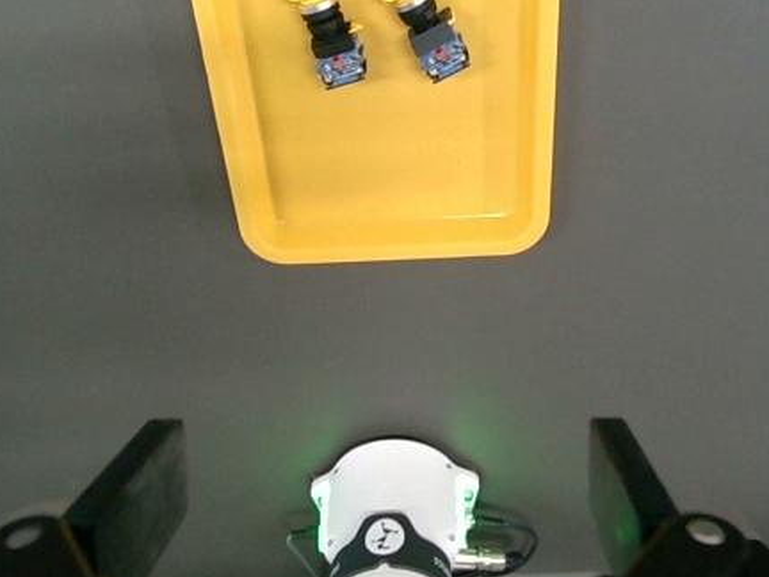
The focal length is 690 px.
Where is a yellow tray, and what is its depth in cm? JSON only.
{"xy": [392, 166], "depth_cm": 59.5}
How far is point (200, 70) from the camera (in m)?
0.554
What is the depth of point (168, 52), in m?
0.547
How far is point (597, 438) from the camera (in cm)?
14.1
